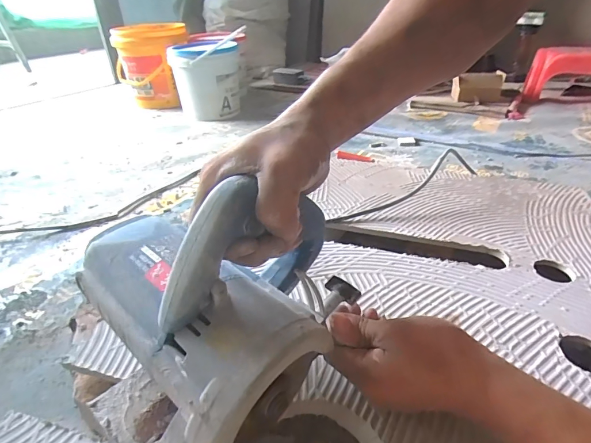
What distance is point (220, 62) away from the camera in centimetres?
106.0

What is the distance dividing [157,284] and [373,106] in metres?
0.213

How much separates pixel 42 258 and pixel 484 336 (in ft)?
2.046

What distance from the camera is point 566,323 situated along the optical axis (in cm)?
37.5

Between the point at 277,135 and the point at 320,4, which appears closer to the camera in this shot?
the point at 277,135

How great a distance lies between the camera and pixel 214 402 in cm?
21.7

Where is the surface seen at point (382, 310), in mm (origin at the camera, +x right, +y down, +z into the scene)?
(93, 95, 398)

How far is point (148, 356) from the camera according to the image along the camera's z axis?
246mm

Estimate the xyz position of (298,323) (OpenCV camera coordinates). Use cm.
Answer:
(0.2, 6.8, 25.3)

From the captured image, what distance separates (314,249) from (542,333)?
248 mm

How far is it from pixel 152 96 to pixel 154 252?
1.106 m

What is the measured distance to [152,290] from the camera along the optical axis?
268 millimetres

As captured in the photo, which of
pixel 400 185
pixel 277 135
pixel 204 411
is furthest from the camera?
pixel 400 185

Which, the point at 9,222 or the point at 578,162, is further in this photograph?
the point at 578,162

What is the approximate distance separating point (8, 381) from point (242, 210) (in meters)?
0.365

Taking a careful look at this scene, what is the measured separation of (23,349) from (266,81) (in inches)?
52.39

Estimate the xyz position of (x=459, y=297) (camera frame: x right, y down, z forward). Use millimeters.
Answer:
(182, 84, 413)

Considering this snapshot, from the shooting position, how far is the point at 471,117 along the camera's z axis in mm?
1124

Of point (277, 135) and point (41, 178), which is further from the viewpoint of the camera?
point (41, 178)

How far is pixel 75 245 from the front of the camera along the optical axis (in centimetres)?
61.6

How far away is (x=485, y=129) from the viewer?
3.411ft

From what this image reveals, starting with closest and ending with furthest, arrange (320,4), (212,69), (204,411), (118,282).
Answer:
1. (204,411)
2. (118,282)
3. (212,69)
4. (320,4)

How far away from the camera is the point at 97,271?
297mm
